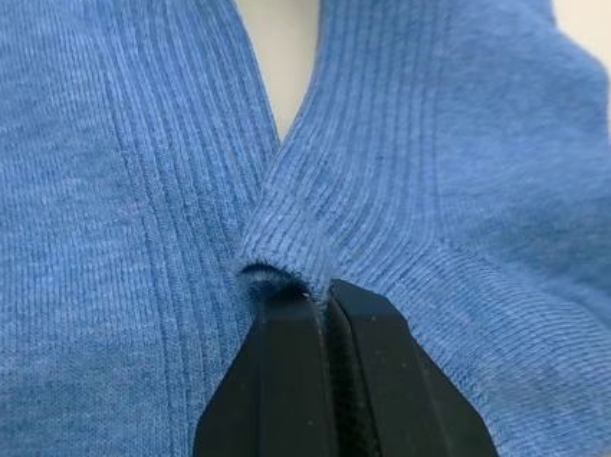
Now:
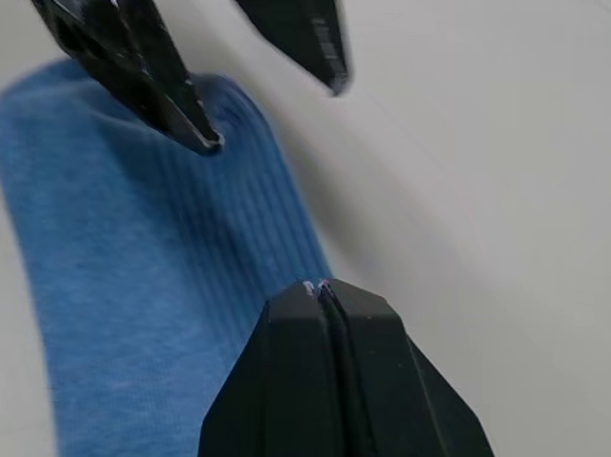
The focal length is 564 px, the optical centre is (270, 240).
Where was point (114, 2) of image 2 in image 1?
moved
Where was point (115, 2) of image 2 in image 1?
moved
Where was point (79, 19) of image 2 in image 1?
moved
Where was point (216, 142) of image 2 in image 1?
moved
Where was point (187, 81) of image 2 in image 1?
out of view
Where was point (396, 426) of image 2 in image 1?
on the gripper
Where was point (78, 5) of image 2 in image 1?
moved
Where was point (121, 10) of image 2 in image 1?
moved
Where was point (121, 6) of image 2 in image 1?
moved
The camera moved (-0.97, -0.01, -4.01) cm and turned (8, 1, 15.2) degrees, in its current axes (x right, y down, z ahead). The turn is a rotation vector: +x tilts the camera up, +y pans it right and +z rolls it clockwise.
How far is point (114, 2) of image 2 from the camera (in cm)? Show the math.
Same point in image 1: it moved, so can't triangulate
Depth ≈ 10.7 cm
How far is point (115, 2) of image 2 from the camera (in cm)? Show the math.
Same point in image 1: it moved, so can't triangulate
Depth ≈ 10.7 cm
